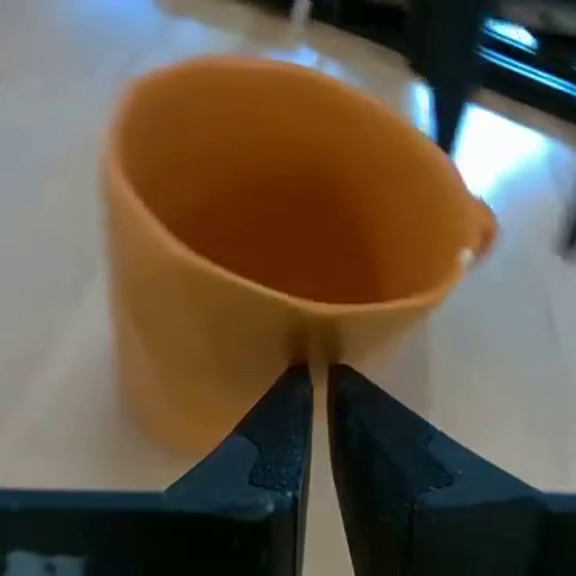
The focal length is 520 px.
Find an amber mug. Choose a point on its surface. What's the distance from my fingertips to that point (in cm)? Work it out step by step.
Where the fingertips would meet: pixel (314, 383), depth ~ 11.0 cm
Amber mug: pixel (300, 226), depth ~ 16.1 cm
Ahead = object depth - fingertip depth = 16.1 - 11.0 = 5.1 cm
Right of the fingertips ~ 0.0 cm
Down from the fingertips ~ -4.0 cm
Distance = sqrt(ahead**2 + right**2 + down**2) = sqrt(5.1**2 + 0.0**2 + (-4.0)**2) = 6.5 cm
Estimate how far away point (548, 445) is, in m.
0.213
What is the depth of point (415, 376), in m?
0.215
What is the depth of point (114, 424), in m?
0.168
